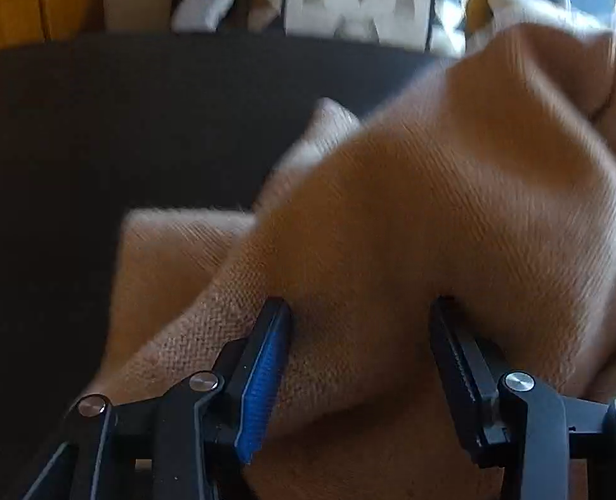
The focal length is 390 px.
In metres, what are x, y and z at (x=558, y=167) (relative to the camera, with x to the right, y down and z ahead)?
(0.072, -0.023, 0.094)

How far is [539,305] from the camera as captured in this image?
84mm

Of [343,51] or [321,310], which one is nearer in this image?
[321,310]

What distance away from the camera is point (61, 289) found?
20.3 centimetres

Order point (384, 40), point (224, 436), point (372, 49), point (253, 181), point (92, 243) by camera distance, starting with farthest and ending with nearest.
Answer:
point (384, 40), point (372, 49), point (253, 181), point (92, 243), point (224, 436)

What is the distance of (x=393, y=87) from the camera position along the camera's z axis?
0.371m

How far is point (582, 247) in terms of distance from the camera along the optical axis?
0.084 m

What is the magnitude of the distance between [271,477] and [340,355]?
0.059 meters

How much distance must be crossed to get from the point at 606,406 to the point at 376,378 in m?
0.067

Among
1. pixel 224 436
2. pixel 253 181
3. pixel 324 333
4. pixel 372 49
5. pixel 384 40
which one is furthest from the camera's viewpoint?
pixel 384 40

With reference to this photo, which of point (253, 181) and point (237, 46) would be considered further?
point (237, 46)

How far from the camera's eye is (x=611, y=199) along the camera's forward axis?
8.5 cm

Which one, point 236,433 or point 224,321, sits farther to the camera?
point 224,321

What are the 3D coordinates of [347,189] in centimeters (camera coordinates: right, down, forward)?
(1.2, -1.8, 11.4)

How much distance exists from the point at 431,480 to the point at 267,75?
368 mm

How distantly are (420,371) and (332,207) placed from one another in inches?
2.23

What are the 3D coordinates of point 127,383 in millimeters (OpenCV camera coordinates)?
(-59, 44, 112)

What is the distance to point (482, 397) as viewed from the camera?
0.070 m

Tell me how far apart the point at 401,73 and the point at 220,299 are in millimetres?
369

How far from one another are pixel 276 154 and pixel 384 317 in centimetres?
20.5

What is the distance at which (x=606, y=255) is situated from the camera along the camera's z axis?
0.269 ft

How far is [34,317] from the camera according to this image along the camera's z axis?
18.9cm

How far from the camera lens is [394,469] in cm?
10.9
